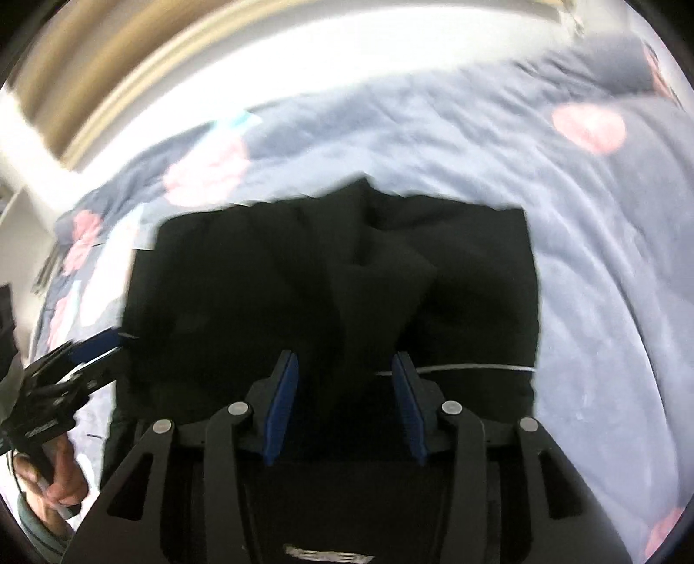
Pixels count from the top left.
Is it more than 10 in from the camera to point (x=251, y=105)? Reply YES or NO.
YES

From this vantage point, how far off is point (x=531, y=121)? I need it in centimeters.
Its depth is about 26.0 cm.

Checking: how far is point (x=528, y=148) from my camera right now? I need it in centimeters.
Approximately 25.0 cm.

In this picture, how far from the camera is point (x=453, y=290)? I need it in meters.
About 0.169 m from the camera.

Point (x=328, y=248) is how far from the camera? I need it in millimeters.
Looks like 182 mm.

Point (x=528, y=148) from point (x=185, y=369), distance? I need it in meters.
They're about 0.435 m apart.

